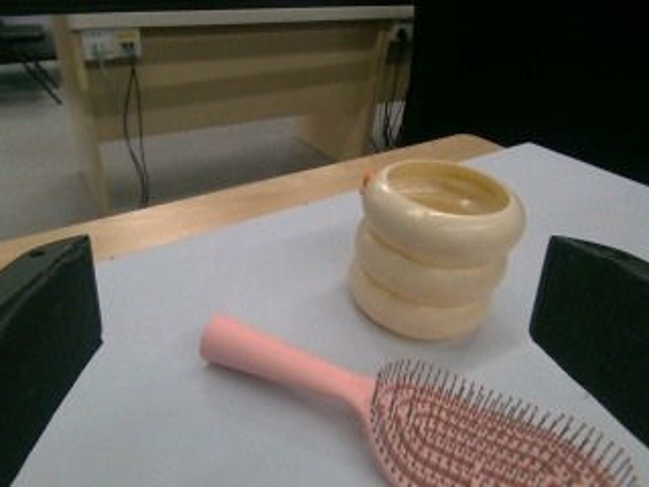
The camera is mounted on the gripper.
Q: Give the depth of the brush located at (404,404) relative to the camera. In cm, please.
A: 23.9 centimetres
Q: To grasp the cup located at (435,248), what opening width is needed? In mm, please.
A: 96 millimetres
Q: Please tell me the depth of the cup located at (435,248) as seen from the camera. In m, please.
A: 0.260 metres
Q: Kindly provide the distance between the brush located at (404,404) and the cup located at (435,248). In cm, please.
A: 9.1 centimetres
